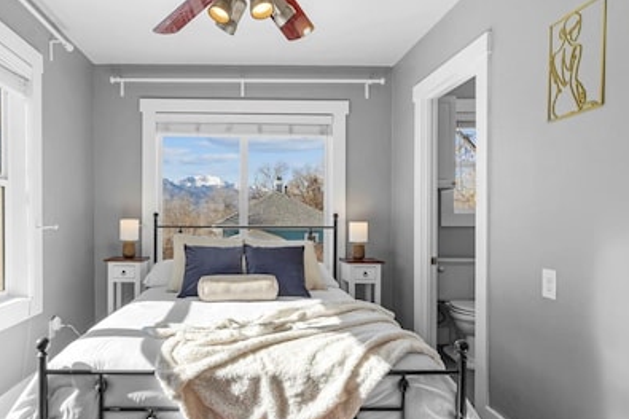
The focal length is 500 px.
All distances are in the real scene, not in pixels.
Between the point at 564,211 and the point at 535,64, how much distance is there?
2.30 feet

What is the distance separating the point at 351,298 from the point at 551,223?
1.45 metres

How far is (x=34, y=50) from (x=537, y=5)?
2.80 metres

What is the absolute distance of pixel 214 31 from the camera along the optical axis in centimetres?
351

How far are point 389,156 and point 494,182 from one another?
1833 mm

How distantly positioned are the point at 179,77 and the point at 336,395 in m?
3.34

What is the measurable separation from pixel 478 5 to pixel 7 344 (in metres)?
3.29

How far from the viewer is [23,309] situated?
274 cm

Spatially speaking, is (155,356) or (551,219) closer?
(155,356)

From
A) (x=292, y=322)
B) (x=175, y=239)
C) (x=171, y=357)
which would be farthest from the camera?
(x=175, y=239)

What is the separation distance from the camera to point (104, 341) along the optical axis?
1.97 m

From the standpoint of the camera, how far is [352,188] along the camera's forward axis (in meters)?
4.53

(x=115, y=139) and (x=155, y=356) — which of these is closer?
(x=155, y=356)

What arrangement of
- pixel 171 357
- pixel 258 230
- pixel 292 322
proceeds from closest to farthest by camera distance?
pixel 171 357
pixel 292 322
pixel 258 230

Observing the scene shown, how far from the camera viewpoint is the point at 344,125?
4.50 meters

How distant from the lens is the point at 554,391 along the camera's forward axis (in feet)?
7.46

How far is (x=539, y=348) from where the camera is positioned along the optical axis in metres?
2.40

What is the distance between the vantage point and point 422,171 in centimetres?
383

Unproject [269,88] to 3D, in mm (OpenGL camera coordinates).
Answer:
(-407, 1062, -4391)

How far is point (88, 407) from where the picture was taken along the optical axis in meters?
1.73

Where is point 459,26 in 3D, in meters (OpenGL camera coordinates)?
(0.87, 1.12, -3.23)

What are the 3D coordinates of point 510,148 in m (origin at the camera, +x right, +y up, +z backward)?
(0.97, 0.30, -2.67)

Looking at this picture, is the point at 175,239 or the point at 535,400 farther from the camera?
the point at 175,239
